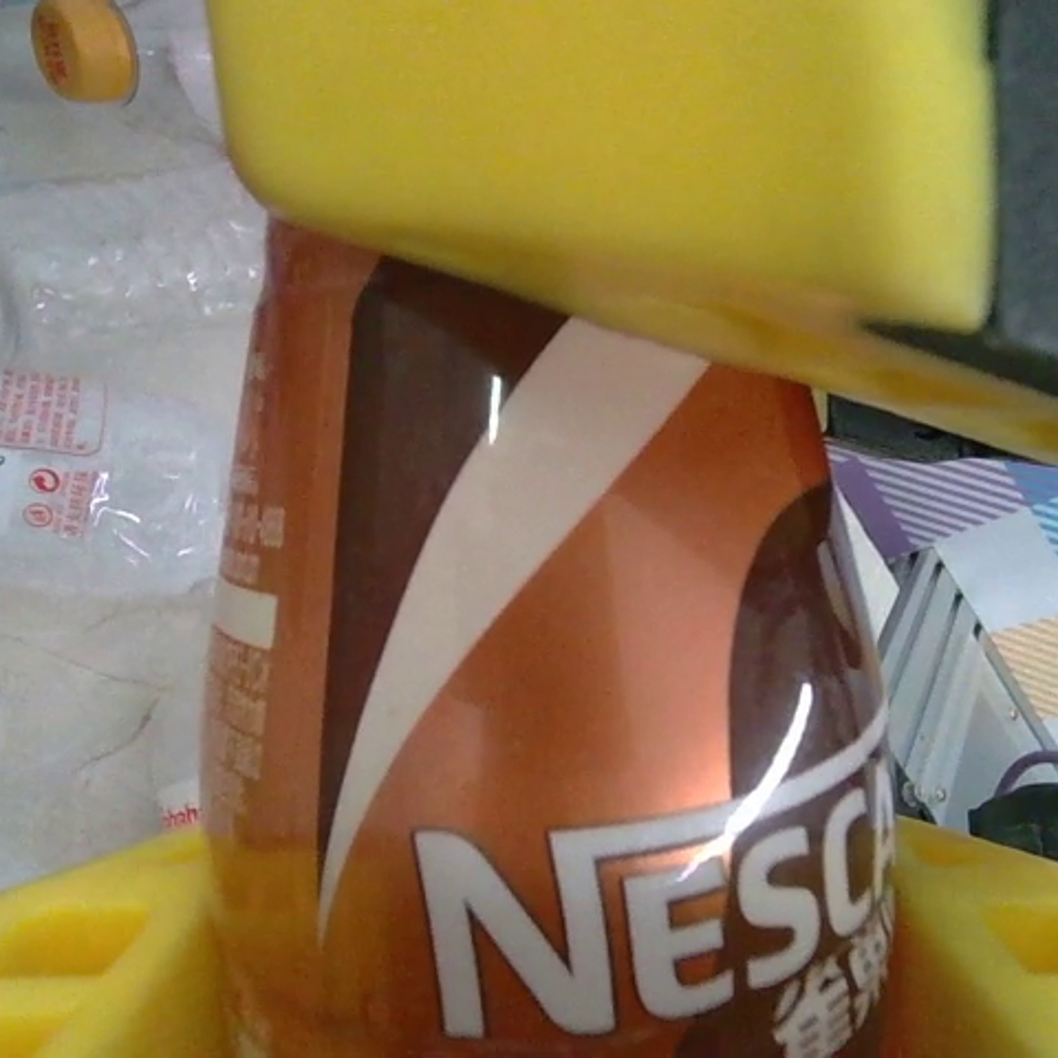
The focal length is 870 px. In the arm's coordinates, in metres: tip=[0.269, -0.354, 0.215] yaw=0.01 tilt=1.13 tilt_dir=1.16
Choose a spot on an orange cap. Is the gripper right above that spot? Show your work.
Orange cap: at (84, 45)
Going straight down, the gripper lands at: (561, 859)
Error right in the picture ≈ -0.072 m
Error up in the picture ≈ 0.250 m
Picture right, in the arm's axes = (cos(yaw), sin(yaw)) = (cos(0.01), sin(0.01)) = (1.000, 0.010)
Picture up, in the arm's axes = (-sin(yaw), cos(yaw)) = (-0.010, 1.000)
Move = error right * picture right + error up * picture up = -0.072 * (1.000, 0.010) + 0.250 * (-0.010, 1.000) = (-0.074, 0.249) m
Target = tip + move = (0.269, -0.354) + (-0.074, 0.249) = (0.195, -0.105) m
Distance to move = sqrt((-0.074)^2 + 0.249^2) = 0.260 m
Lined up (within 0.02 m)? 0.260 >= 0.02, so no
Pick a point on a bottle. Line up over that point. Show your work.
Bottle: at (549, 783)
Going straight down, the gripper lands at: (561, 859)
Error right in the picture ≈ -0.028 m
Error up in the picture ≈ -0.002 m
Picture right, in the arm's axes = (cos(yaw), sin(yaw)) = (cos(0.01), sin(0.01)) = (1.000, 0.010)
Picture up, in the arm's axes = (-sin(yaw), cos(yaw)) = (-0.010, 1.000)
Move = error right * picture right + error up * picture up = -0.028 * (1.000, 0.010) + (-0.002) * (-0.010, 1.000) = (-0.028, -0.002) m
Target = tip + move = (0.269, -0.354) + (-0.028, -0.002) = (0.241, -0.356) m
Distance to move = sqrt((-0.028)^2 + (-0.002)^2) = 0.028 m
Lined up already (within 0.02 m)? 0.028 >= 0.02, so no
